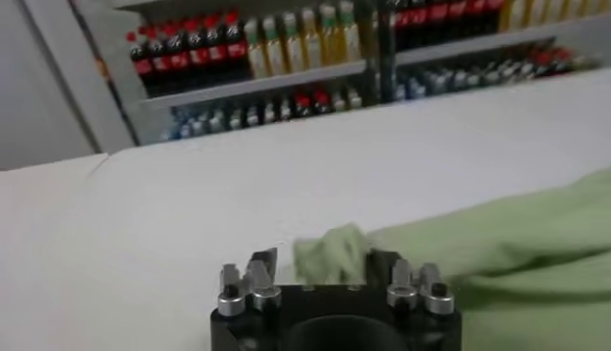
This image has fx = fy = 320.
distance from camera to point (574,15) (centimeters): 118.1
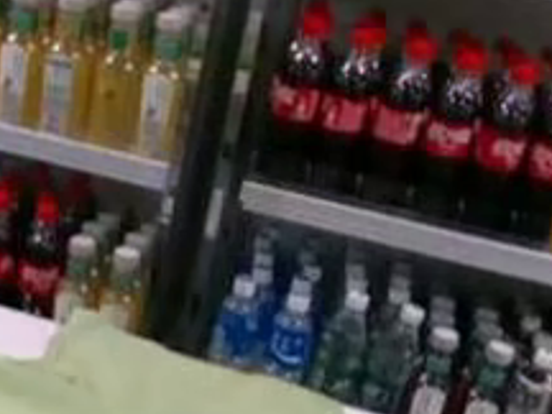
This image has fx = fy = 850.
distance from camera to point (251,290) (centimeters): 125.8
